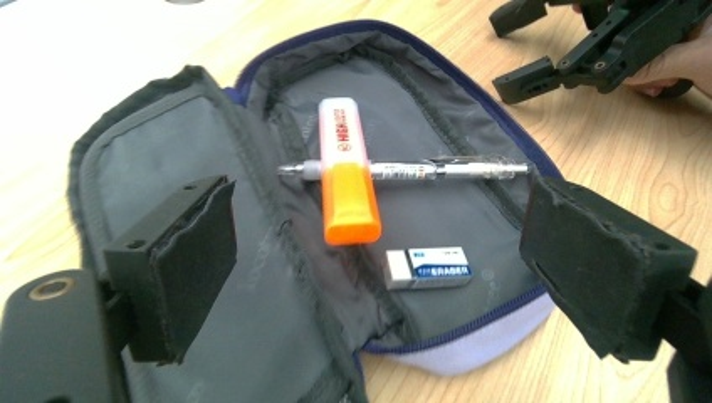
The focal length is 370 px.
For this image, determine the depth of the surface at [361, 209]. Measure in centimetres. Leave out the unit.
15.8

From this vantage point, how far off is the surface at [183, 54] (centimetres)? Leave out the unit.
28.0

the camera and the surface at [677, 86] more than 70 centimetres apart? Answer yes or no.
no

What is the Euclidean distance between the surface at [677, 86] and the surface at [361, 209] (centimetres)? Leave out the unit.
28.1

